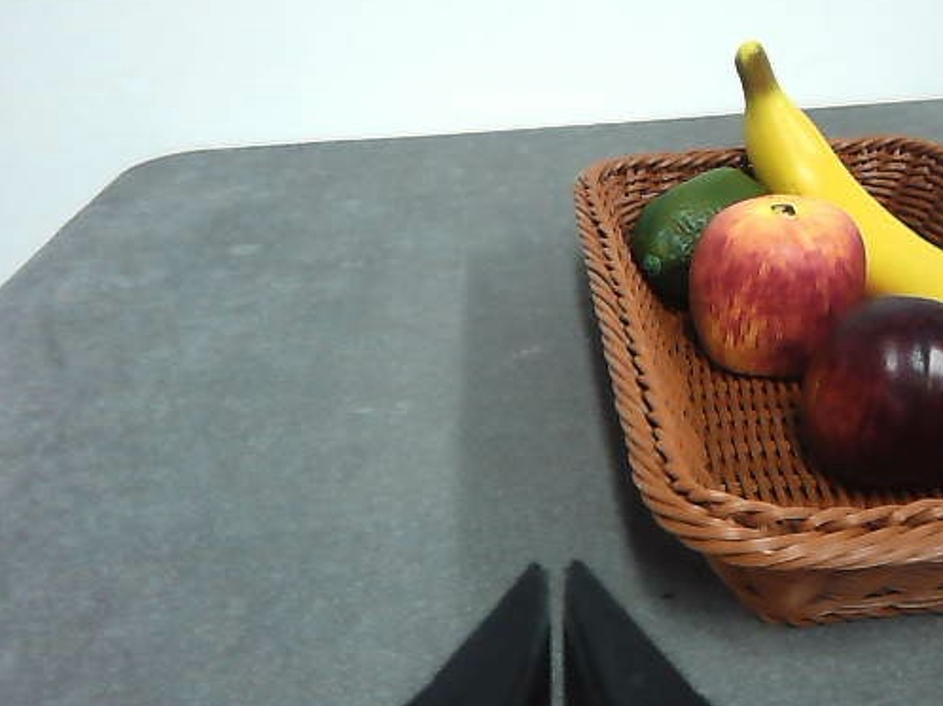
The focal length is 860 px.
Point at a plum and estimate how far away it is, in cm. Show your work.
Pixel: (904, 387)
Endpoints: (893, 488), (913, 298)
Span in the image = sqrt((913 - 893)^2 + (488 - 298)^2) = 191 px
True span ≈ 6.3 cm
Distance from the camera = focal length * true span / span in the image = 860 * 6.3 / 191 = 28.4 cm
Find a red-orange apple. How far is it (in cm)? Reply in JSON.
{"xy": [775, 284], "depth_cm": 32.3}
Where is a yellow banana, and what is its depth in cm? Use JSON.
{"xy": [894, 248], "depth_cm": 36.2}
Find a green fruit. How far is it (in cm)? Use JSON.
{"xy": [686, 218], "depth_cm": 38.8}
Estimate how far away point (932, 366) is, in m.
0.265
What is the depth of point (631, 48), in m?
0.682
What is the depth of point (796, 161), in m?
0.401
